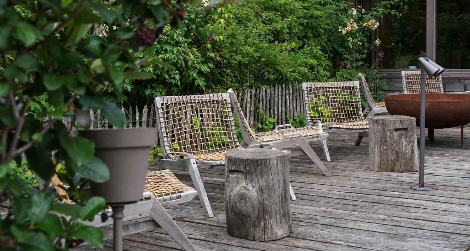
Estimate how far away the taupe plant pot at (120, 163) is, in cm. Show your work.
Edges: (78, 132), (157, 132)
Actual span: about 23.9 cm
Span in pixels = 157 - 78 = 79 px
Focal length: about 520 px
Distance = focal length * actual span / span in pixels = 520 * 23.9 / 79 = 157.3 cm
